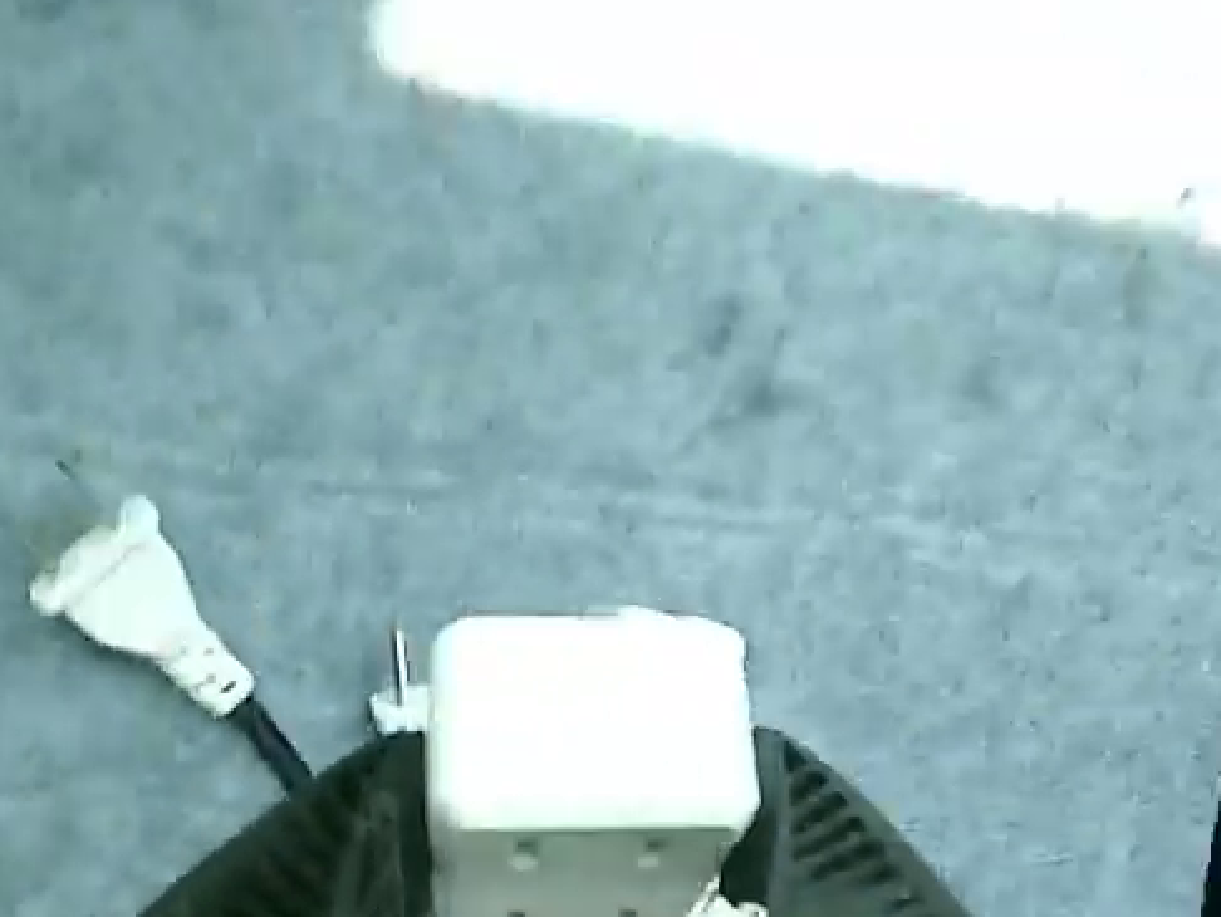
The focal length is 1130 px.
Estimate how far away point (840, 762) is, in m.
0.254
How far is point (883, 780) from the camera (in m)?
0.259
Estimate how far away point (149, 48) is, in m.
0.192
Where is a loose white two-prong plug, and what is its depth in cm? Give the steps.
Location: (126, 601)
Endpoints: (80, 539), (223, 717)
Span in the image = √((223 − 80)² + (717 − 539)²) = 228 px
True span ≈ 4.0 cm
Distance from the camera = focal length × true span / span in the image = 1130 × 4.0 / 228 = 19.8 cm
